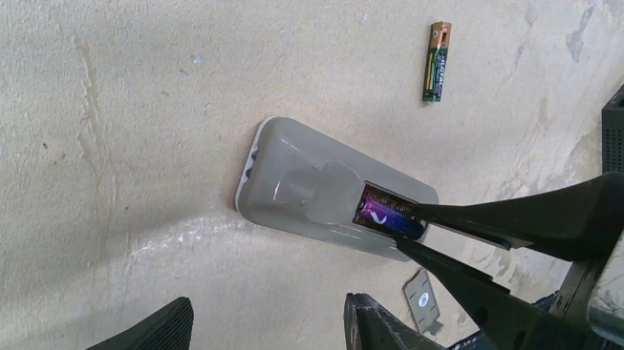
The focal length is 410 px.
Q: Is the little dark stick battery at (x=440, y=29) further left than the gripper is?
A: Nope.
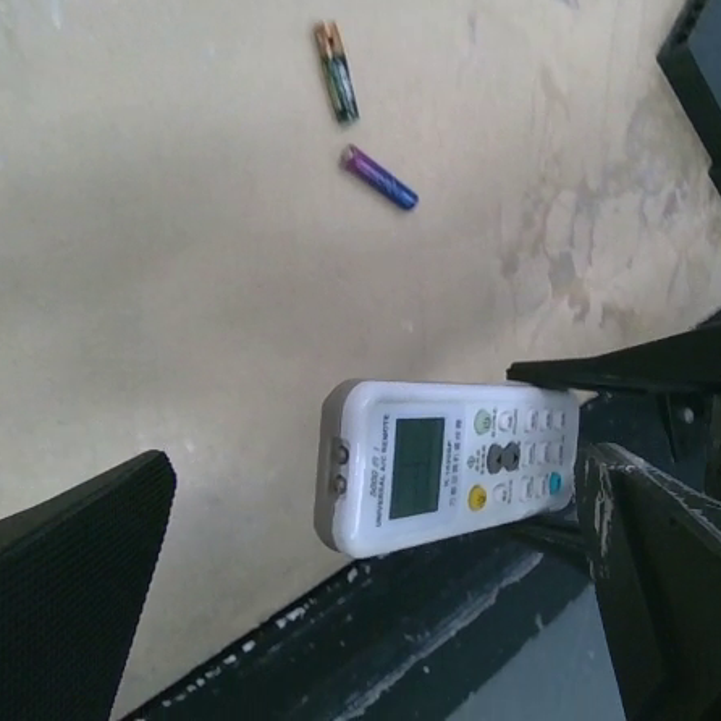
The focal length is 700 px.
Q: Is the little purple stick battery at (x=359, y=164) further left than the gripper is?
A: Yep.
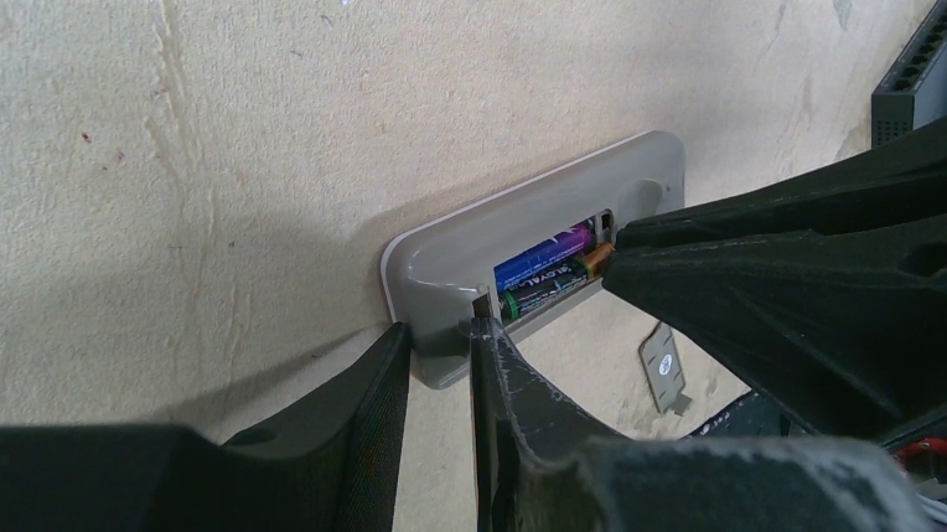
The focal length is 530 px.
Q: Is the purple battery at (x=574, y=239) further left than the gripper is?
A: Nope.
